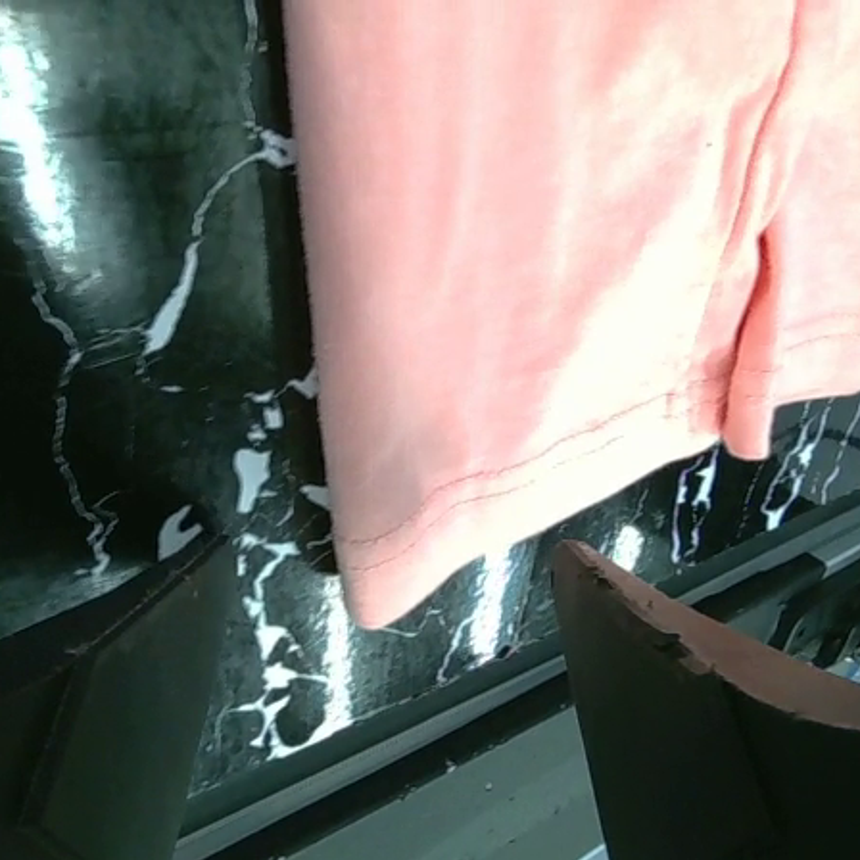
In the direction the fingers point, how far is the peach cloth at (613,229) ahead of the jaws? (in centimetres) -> About 5.9 cm.
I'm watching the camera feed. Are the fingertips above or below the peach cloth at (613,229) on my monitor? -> The fingertips appear below the peach cloth at (613,229) in the photo.
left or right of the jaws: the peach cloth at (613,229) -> That's right.
